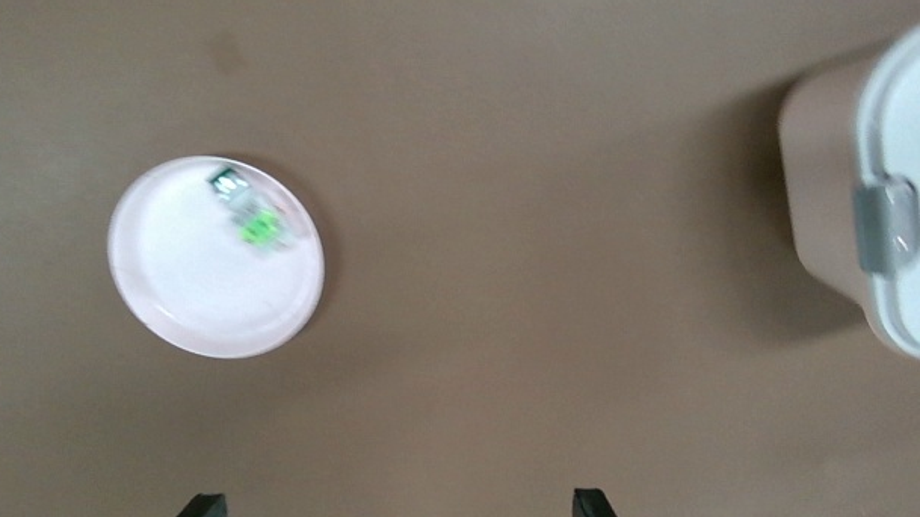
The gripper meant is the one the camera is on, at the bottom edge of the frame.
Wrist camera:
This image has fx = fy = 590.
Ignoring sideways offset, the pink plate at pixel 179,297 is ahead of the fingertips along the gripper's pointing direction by 37.9 cm.
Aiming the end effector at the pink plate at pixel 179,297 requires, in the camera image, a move up.
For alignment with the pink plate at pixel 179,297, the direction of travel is left.
